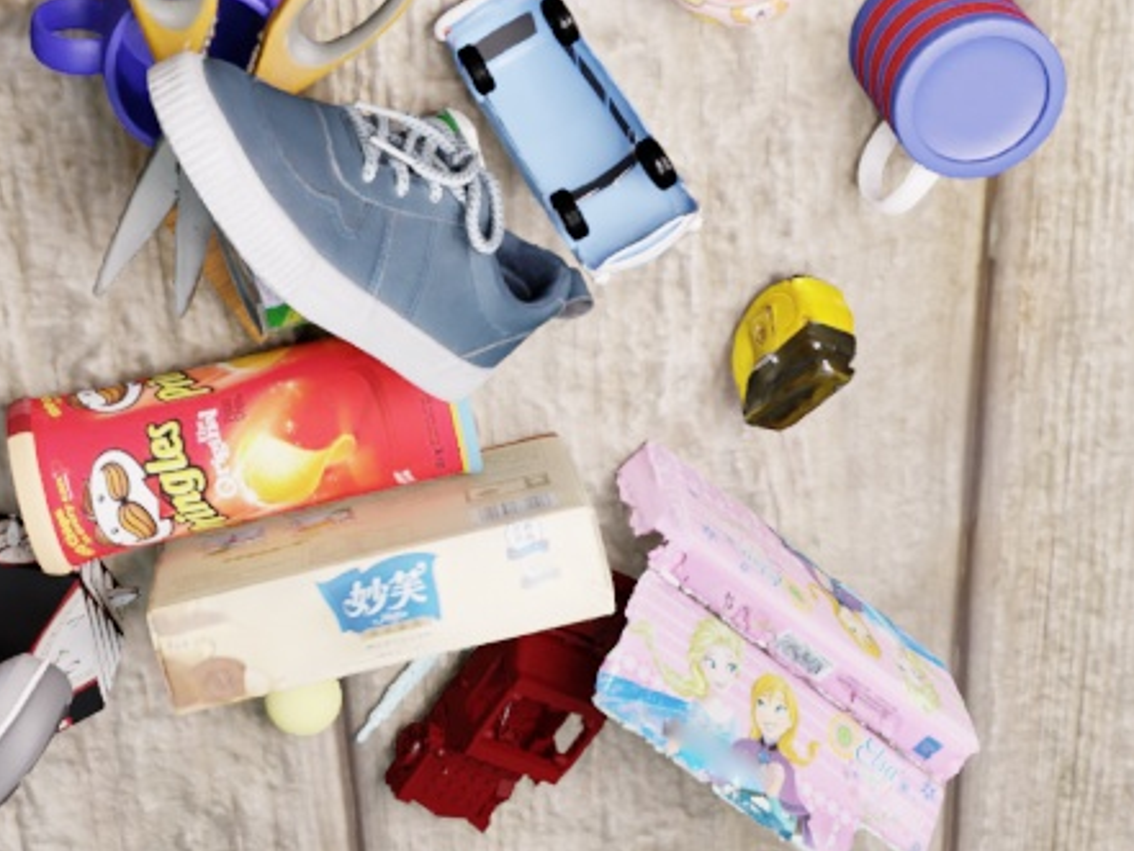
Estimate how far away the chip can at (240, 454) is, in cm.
112.5
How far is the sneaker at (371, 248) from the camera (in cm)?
96.4
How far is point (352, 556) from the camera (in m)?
1.093
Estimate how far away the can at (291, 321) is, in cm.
106.6
